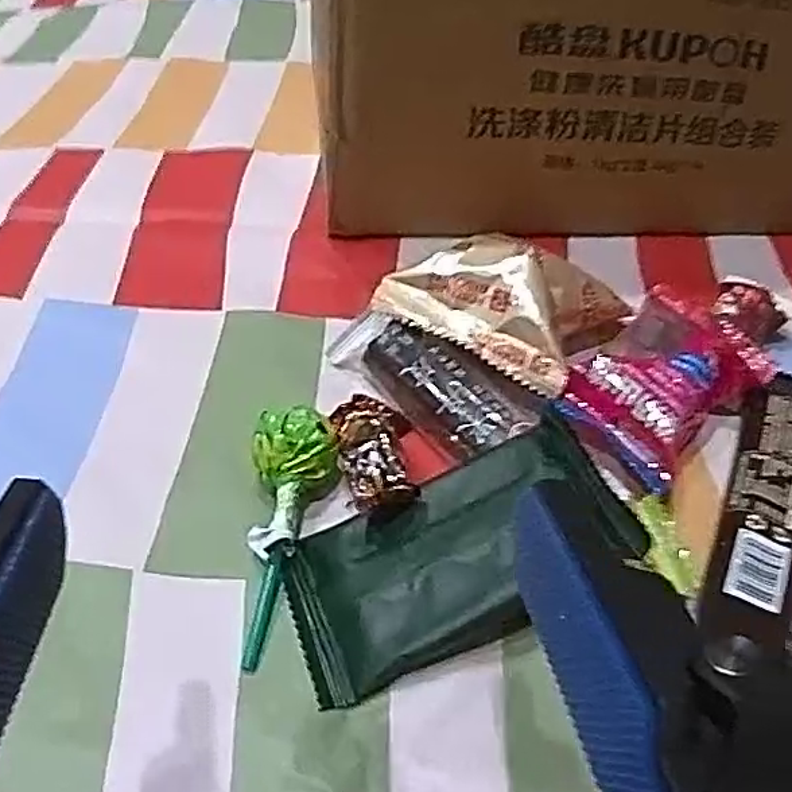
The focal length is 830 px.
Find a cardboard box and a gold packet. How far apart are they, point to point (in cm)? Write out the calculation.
Cardboard box: at (555, 28), depth ≈ 27.0 cm
Gold packet: at (511, 302), depth ≈ 25.3 cm
Offset in the image plane ≈ 9.8 cm
Depth offset = 27.0 − 25.3 = 1.7 cm
Distance = √(offset in the image plane² + depth offset²) = √(9.8² + 1.7²) = 9.9 cm
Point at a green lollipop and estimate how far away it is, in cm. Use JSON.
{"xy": [294, 447], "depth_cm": 22.4}
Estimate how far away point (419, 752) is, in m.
0.173
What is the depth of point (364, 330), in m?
0.278
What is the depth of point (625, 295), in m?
0.304
